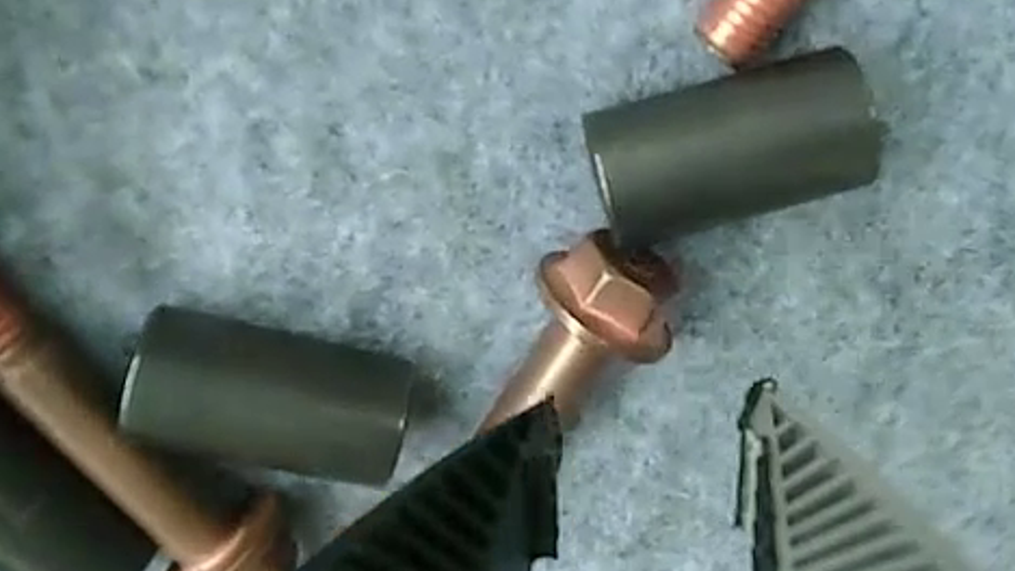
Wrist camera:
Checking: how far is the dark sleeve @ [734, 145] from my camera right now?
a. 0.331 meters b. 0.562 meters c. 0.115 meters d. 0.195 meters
c.
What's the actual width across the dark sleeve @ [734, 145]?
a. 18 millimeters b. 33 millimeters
a.
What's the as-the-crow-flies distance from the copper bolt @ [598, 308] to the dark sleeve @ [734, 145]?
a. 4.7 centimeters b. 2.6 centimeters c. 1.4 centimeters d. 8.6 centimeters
b.
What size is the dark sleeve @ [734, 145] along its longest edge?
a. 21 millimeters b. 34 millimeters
b.
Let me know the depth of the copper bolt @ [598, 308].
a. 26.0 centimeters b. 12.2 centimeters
b.
